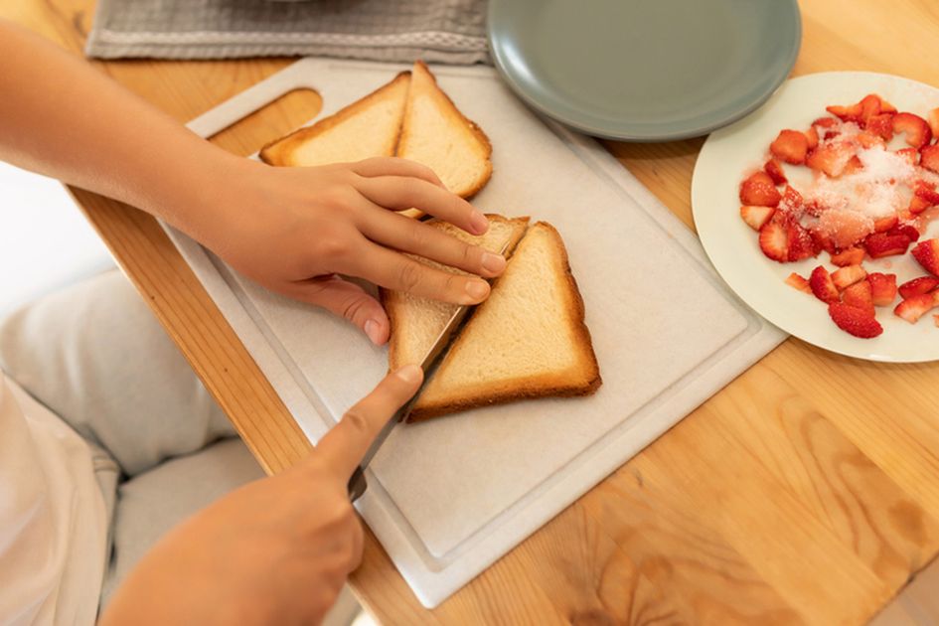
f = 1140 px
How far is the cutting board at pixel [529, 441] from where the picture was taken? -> 58.7 centimetres
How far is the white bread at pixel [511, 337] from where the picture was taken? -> 61.3 centimetres
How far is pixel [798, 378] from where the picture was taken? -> 59.6 centimetres
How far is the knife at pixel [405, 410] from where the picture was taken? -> 58.8 centimetres
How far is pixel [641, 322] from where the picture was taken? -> 61.5 centimetres
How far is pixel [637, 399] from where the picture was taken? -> 59.4 centimetres
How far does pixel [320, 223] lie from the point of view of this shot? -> 60.4 centimetres
